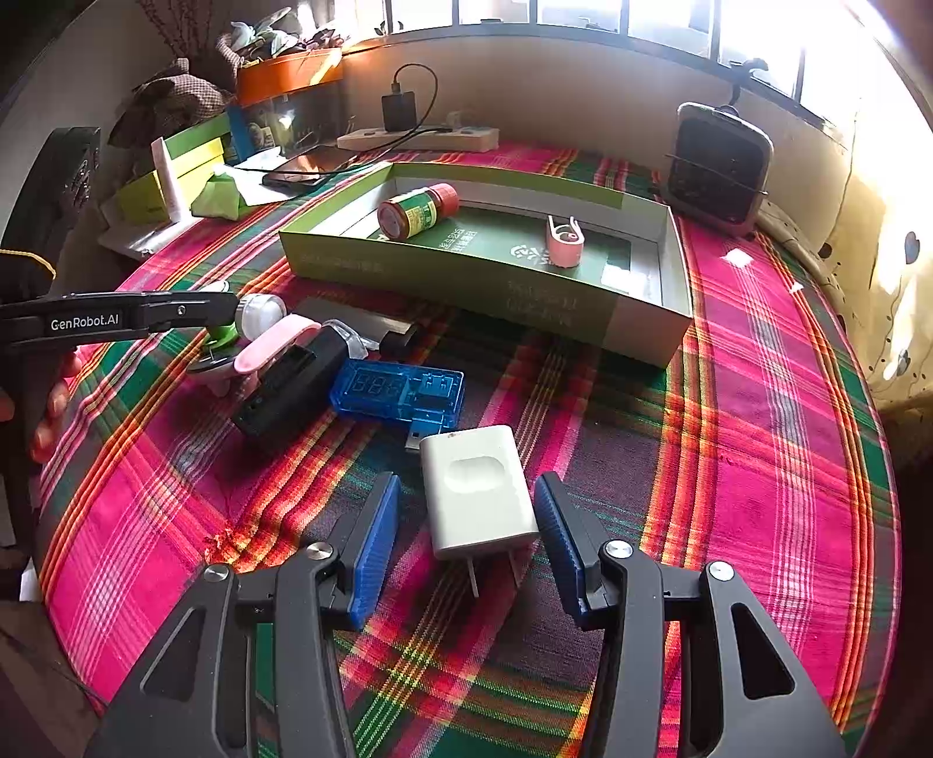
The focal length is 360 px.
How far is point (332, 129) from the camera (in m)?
0.566
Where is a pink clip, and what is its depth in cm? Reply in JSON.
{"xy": [565, 241], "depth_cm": 20.3}
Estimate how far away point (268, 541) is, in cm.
11.3
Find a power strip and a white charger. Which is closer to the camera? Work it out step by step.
Power strip: pixel (467, 137), depth ≈ 40.3 cm
White charger: pixel (481, 509), depth ≈ 10.4 cm
Compare the depths: 10.4 < 40.3
Closer: white charger
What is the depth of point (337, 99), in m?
0.521
